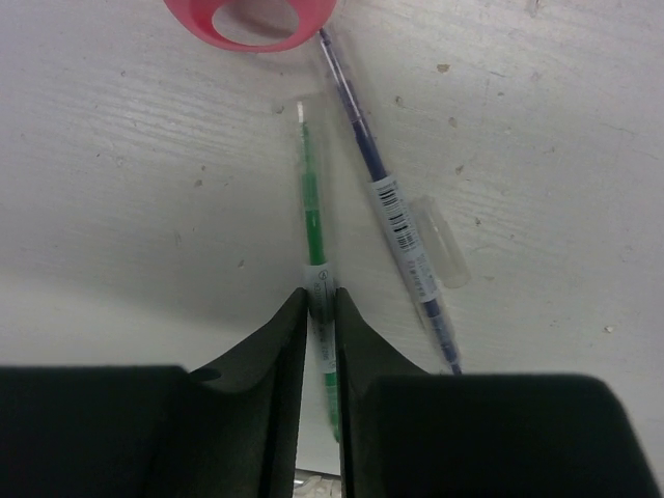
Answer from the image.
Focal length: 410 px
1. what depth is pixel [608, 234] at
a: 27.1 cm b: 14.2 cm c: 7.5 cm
b
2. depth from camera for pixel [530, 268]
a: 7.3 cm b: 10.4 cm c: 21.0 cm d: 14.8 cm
d
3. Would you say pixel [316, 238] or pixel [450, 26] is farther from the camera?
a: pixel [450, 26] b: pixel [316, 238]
b
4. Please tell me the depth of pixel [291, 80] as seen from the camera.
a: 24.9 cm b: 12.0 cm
b
